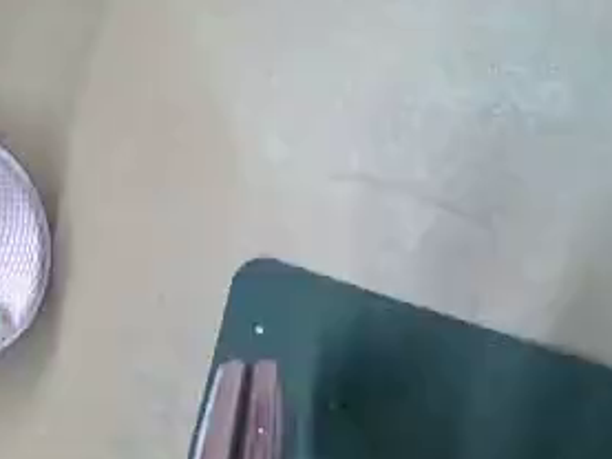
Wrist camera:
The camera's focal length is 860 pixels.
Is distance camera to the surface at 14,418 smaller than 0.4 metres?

Yes.

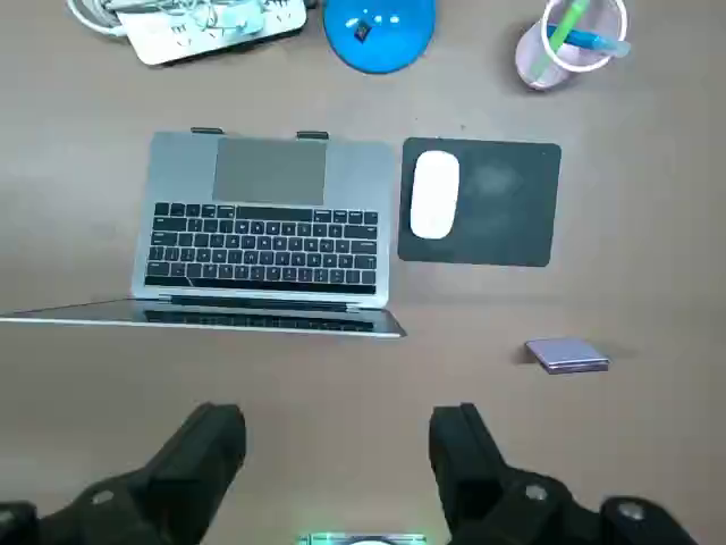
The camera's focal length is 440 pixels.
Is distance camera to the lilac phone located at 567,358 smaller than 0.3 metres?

No.

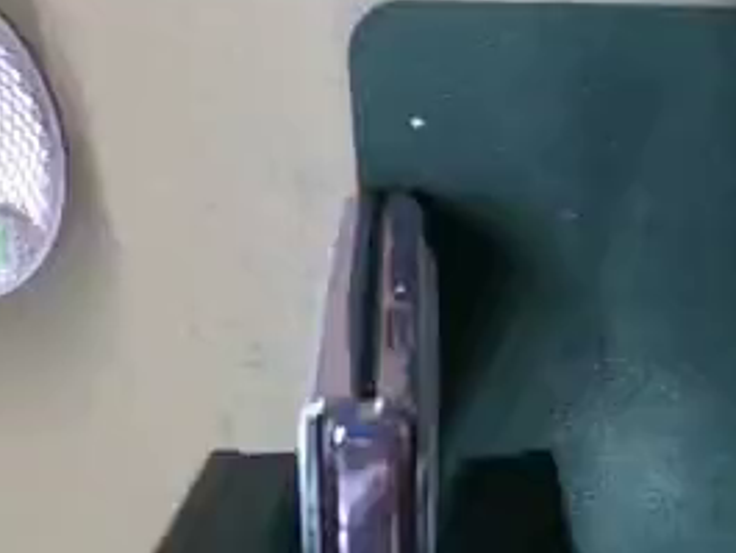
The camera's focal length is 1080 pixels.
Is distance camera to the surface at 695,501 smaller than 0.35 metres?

Yes.

